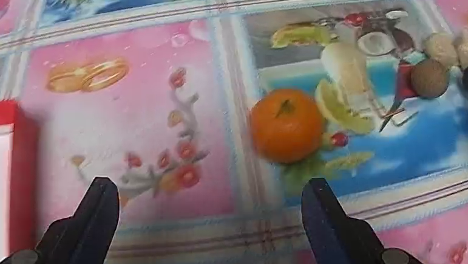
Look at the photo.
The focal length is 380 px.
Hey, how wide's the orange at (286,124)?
Just about 1.3 inches.
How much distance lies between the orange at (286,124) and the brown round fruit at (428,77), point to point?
~3.6 inches
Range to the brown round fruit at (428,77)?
About 7.2 inches from the camera.
